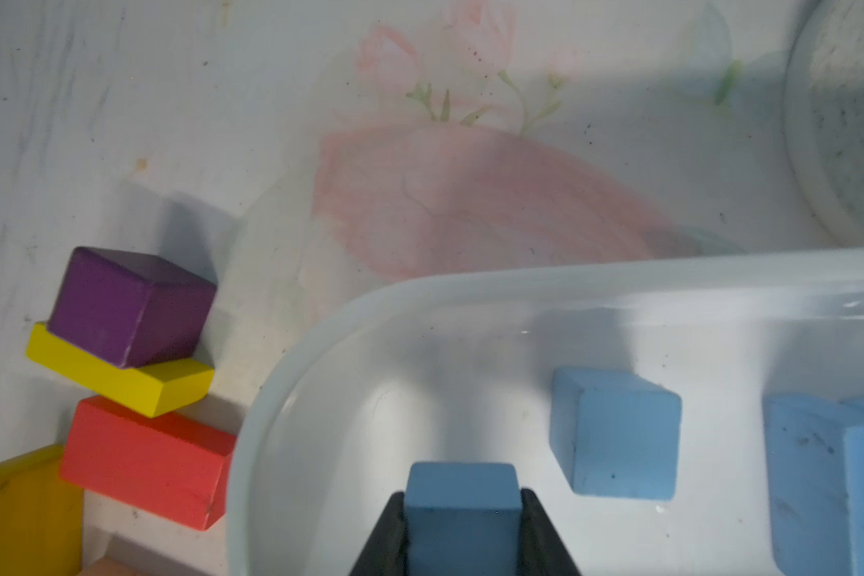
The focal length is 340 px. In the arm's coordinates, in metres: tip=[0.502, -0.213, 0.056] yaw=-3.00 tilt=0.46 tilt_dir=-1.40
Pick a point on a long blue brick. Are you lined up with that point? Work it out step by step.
Long blue brick: pixel (830, 545)
Where the gripper would land: (461, 494)
Gap right in the image ~ 0.109 m
Gap up in the image ~ -0.019 m
Image right, in the arm's axes = (cos(yaw), sin(yaw)) = (cos(-3.00), sin(-3.00)) = (-0.990, -0.141)
Image up, in the arm's axes = (-sin(yaw), cos(yaw)) = (0.141, -0.990)
Move = gap right * image right + gap up * image up = 0.109 * (-0.990, -0.141) + (-0.019) * (0.141, -0.990) = (-0.111, 0.003) m
New position = tip + move = (0.502, -0.213) + (-0.111, 0.003) = (0.391, -0.210) m
Distance to move = sqrt((-0.111)**2 + 0.003**2) = 0.111 m
Lined up (within 0.02 m)? 0.111 >= 0.02, so no
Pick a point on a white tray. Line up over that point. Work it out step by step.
White tray: pixel (419, 376)
Where the gripper would land: (461, 494)
Gap right in the image ~ -0.017 m
Gap up in the image ~ 0.024 m
Image right, in the arm's axes = (cos(yaw), sin(yaw)) = (cos(-3.00), sin(-3.00)) = (-0.990, -0.141)
Image up, in the arm's axes = (-sin(yaw), cos(yaw)) = (0.141, -0.990)
Move = gap right * image right + gap up * image up = -0.017 * (-0.990, -0.141) + 0.024 * (0.141, -0.990) = (0.020, -0.021) m
New position = tip + move = (0.502, -0.213) + (0.020, -0.021) = (0.522, -0.234) m
Distance to move = sqrt(0.020**2 + (-0.021)**2) = 0.029 m
Lined up already (within 0.02 m)? 0.029 >= 0.02, so no
